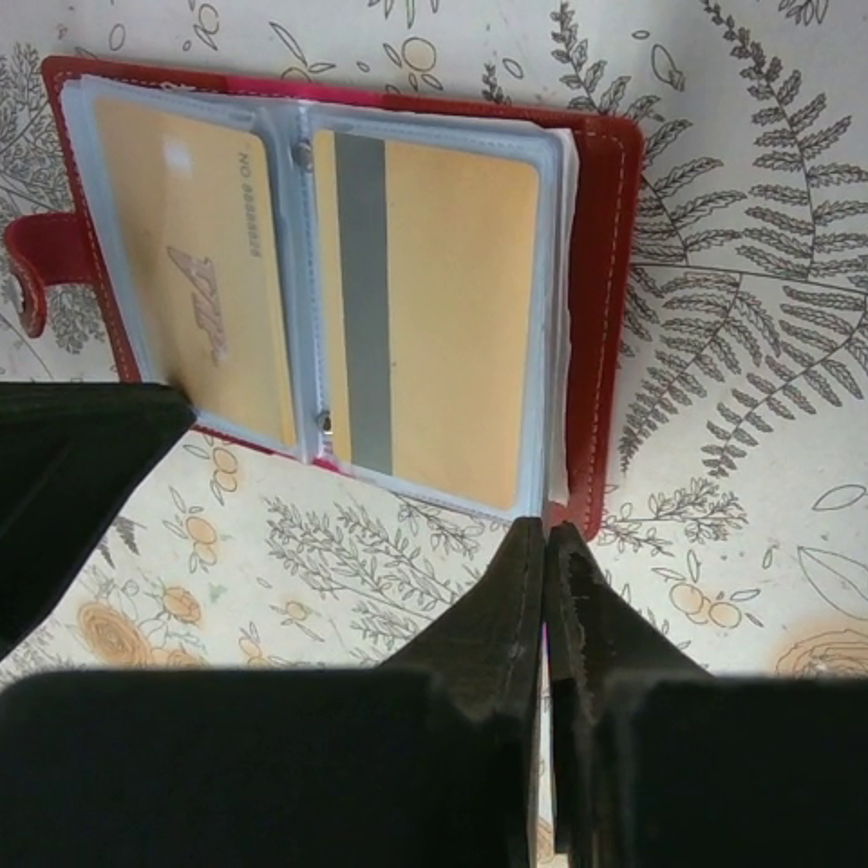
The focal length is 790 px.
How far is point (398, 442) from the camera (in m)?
0.20
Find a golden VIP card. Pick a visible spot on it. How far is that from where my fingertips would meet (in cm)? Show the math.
Where the fingertips would meet: at (547, 539), depth: about 14.9 cm
Golden VIP card: at (190, 185), depth: about 19.1 cm
Forward = object depth - fingertip depth = 19.1 - 14.9 = 4.2 cm
Right of the fingertips: about -8.8 cm
Down from the fingertips: about -8.2 cm
Straight-line distance = sqrt(forward^2 + right^2 + down^2) = sqrt(4.2^2 + (-8.8)^2 + (-8.2)^2) = 12.7 cm
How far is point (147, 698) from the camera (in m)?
0.03
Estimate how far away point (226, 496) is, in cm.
25.5
